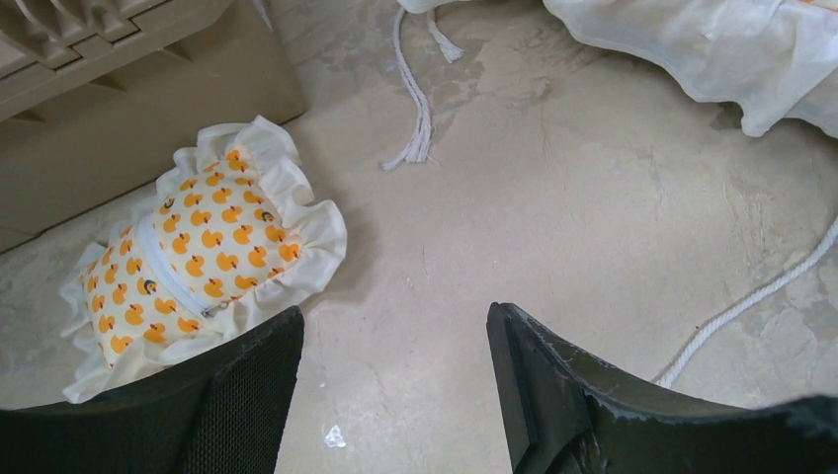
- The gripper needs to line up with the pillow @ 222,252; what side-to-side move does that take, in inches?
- My estimate is 5.8 in left.
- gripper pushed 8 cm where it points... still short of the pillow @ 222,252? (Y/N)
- Y.
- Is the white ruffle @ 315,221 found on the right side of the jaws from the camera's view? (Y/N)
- N.
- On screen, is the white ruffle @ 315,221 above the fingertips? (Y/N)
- Y.
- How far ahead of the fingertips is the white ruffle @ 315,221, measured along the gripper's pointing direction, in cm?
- 15.5 cm forward.
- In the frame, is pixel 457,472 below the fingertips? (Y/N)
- Y.
